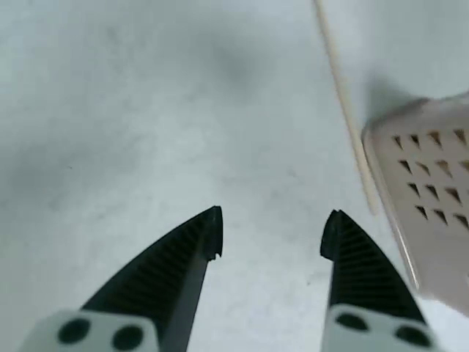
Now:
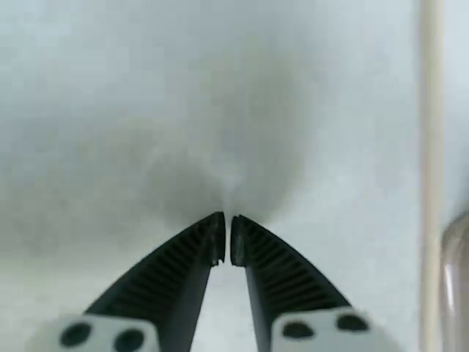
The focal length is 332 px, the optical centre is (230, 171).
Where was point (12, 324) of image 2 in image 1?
[120, 224]
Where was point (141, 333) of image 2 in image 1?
on the gripper
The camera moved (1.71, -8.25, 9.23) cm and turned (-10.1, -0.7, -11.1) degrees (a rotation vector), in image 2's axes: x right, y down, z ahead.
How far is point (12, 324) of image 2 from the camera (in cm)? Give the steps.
Match in image 1: (120, 224)
Lens distortion: small
With the camera's turn undone = (120, 224) rotated by (10.1, 0.7, 11.1) degrees = (123, 144)
Shift in y = 144 − 324 = -180 px
Pixels from centre = 144 − 171 = -27 px
Depth = (focal length × move down − pixels from centre × move ahead) / shift = (332 × (-8.25) − (-27) × 9.23) / (-180) = (-2739 − (-249.21)) / (-180) = -2489.79 / (-180) = 13.8 cm
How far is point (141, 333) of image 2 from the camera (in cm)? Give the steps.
Match in image 1: it moves with the camera, so can't triangulate
Depth ≈ 7.5 cm
